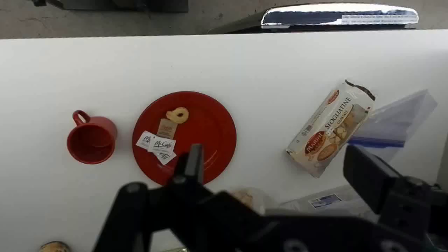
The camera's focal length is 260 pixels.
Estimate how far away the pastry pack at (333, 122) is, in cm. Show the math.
Actual size ≈ 25.5 cm
Opposite edges: (299, 165), (363, 86)
Size in the image = √((363 - 299)² + (165 - 86)²) = 102 px
Distance = focal length × actual size / size in the image = 260 × 25.5 / 102 = 65.0 cm
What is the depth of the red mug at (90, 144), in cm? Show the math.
Actual size ≈ 10.6 cm
Opposite edges: (86, 163), (97, 116)
Size in the image = √((97 - 86)² + (163 - 116)²) = 48 px
Distance = focal length × actual size / size in the image = 260 × 10.6 / 48 = 57.4 cm
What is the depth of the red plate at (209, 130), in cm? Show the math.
Actual size ≈ 25.4 cm
Opposite edges: (132, 139), (236, 136)
Size in the image = √((236 - 132)² + (139 - 136)²) = 104 px
Distance = focal length × actual size / size in the image = 260 × 25.4 / 104 = 63.5 cm
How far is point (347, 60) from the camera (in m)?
0.689
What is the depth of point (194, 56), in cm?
60.4
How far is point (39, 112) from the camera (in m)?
0.567
